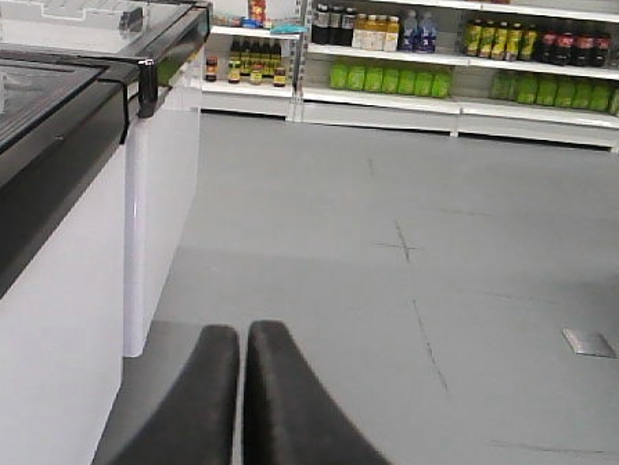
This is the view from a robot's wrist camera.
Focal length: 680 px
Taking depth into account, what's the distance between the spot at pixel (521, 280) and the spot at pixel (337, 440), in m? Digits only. 2.417
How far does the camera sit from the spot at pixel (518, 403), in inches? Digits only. 69.5
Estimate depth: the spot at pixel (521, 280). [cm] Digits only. 239.3
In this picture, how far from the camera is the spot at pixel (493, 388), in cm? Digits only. 180.8
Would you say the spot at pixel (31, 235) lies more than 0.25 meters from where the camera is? yes
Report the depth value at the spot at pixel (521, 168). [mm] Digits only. 3582
